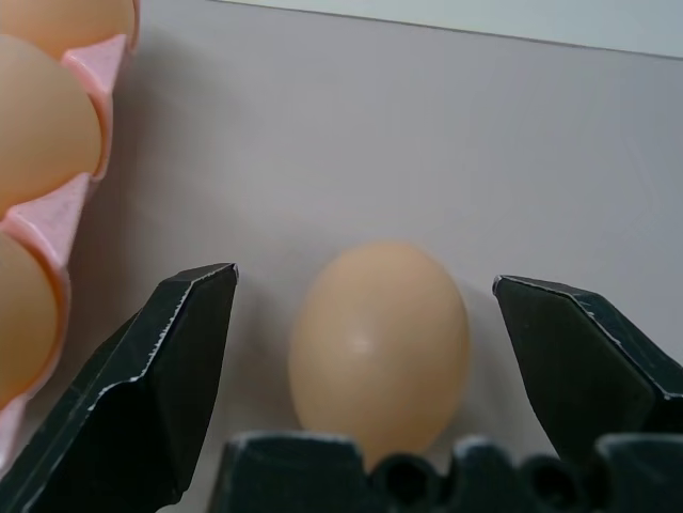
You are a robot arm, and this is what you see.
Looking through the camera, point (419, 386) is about 8.4 centimeters away.
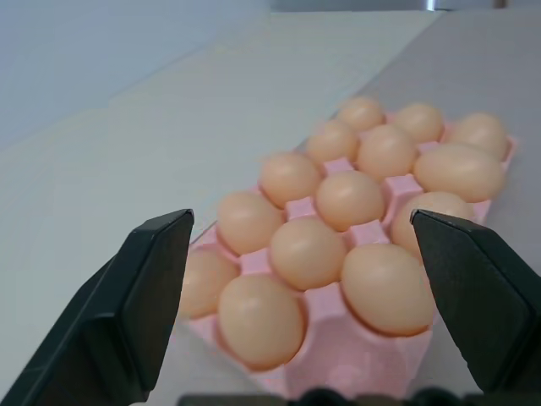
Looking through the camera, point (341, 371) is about 15.4 centimeters away.
